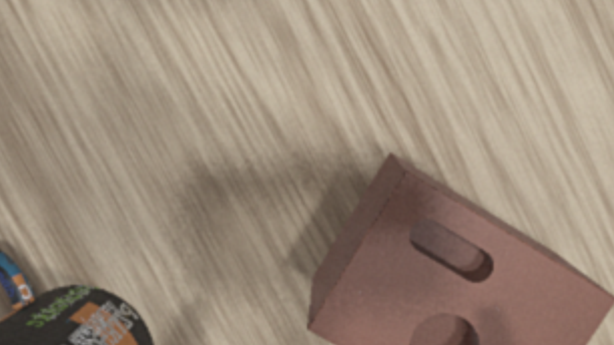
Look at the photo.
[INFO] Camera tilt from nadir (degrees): 9
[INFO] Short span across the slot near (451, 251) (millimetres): 13
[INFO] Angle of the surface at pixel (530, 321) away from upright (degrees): 90
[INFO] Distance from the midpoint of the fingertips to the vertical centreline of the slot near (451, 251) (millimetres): 43
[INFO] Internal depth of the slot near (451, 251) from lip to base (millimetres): 15
